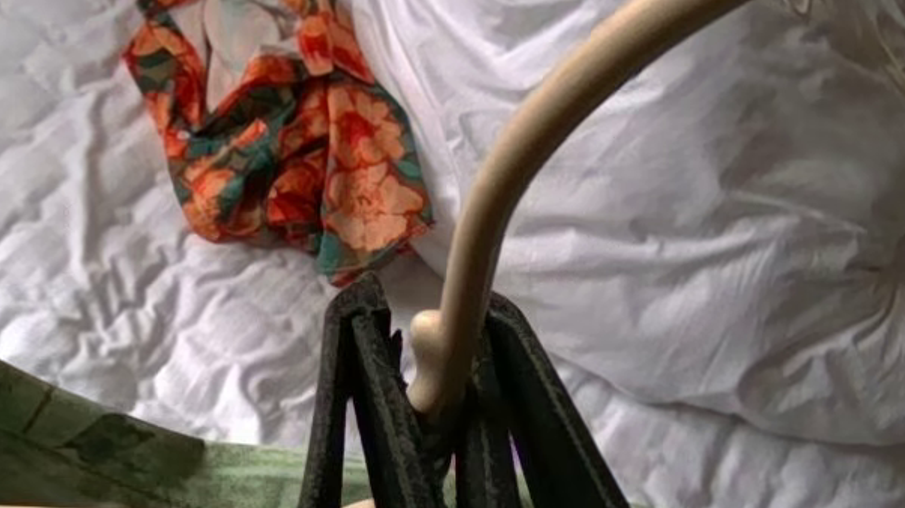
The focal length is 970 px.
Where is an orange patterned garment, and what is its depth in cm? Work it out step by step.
Location: (293, 157)
Edges: (168, 172), (363, 58)
Apparent size = √((363 - 168)² + (172 - 58)²) = 226 px
Real size ≈ 22.7 cm
Depth = focal length · real size / apparent size = 970 · 22.7 / 226 = 97.4 cm
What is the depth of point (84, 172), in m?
0.941
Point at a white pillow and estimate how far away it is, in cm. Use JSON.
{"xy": [767, 262], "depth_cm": 89.0}
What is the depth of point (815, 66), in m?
0.876
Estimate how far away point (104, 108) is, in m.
0.989
